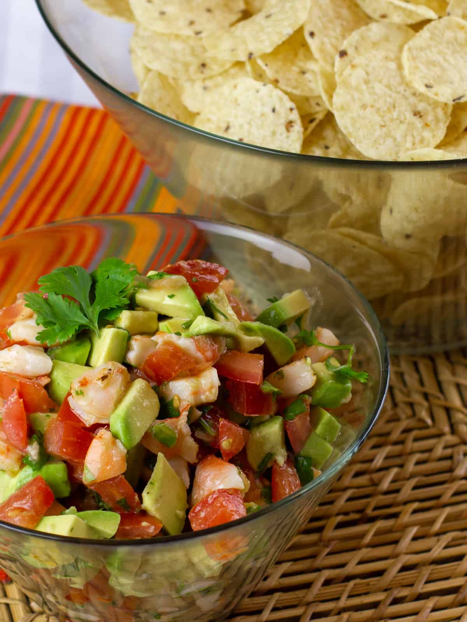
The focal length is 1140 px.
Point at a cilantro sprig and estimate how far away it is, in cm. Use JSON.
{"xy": [80, 298], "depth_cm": 42.6}
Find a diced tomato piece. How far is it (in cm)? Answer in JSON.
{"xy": [199, 274], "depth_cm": 44.3}
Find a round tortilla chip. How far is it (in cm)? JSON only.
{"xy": [350, 260], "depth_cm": 51.5}
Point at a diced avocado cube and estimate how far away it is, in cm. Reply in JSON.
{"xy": [166, 497], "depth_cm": 38.1}
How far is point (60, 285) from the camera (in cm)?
42.9
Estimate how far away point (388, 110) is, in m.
0.50
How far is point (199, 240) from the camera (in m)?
0.51
